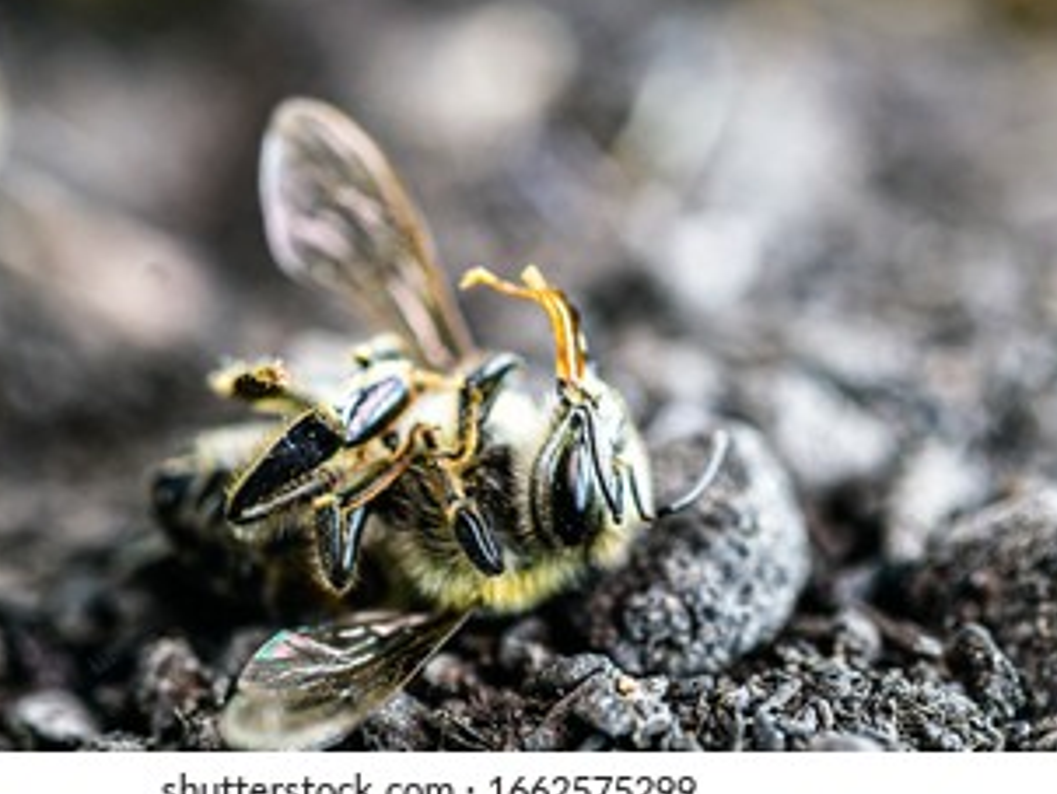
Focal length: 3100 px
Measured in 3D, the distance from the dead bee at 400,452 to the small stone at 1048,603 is 1.6 centimeters.
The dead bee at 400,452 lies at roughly 7.2 centimeters from the camera.
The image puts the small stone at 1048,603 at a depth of 7.5 centimeters.
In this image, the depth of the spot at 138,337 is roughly 9.9 centimeters.
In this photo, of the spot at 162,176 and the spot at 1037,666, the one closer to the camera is the spot at 1037,666.
